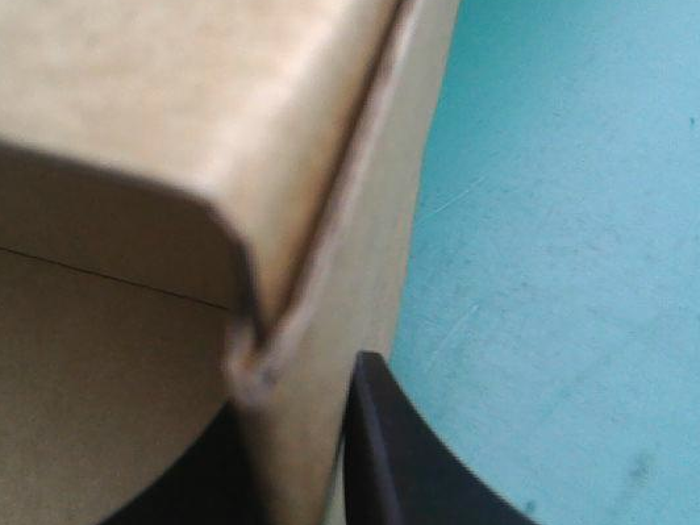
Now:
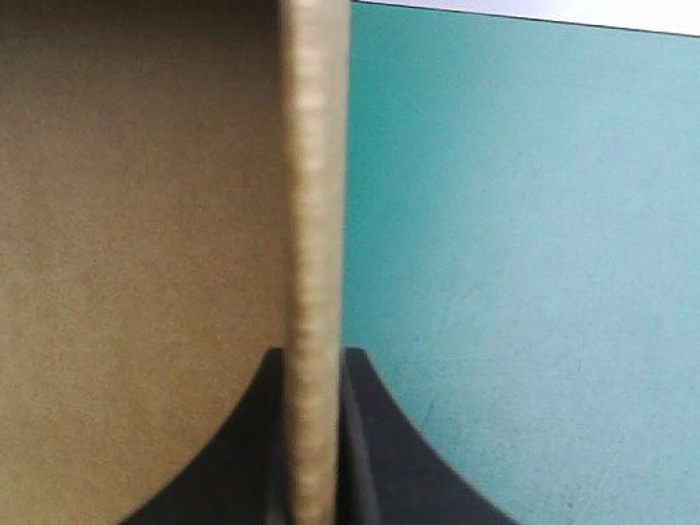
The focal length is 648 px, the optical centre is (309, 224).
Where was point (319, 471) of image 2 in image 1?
moved
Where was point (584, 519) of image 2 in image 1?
[432, 220]
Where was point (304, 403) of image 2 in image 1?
moved
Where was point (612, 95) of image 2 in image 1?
out of view
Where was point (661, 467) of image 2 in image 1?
[540, 190]
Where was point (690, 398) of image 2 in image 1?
[603, 134]
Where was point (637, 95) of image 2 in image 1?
out of view
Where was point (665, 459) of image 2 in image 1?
[548, 184]
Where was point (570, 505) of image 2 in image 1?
[421, 205]
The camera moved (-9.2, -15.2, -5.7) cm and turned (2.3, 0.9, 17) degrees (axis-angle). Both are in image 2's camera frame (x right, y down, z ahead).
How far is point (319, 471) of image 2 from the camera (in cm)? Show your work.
In image 1: it moved, so can't triangulate
Estimated depth ≈ 8.3 cm
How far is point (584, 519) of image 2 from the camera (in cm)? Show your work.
In image 1: (432, 220)
Lens distortion: small
With the camera's turn undone = (432, 220) rotated by (-2.3, -0.9, -17) degrees = (419, 211)
Parallax in y = 211 - 519 = -308 px
Pixels from centre = 211 - 224 = -13 px
Depth = (focal length × move down - pixels from centre × move ahead) / parallax = (648 × (-15.2) - (-13) × (-5.7)) / (-308) = (-9849.6 - 74.1) / (-308) = -9923.7 / (-308) = 32.2 cm
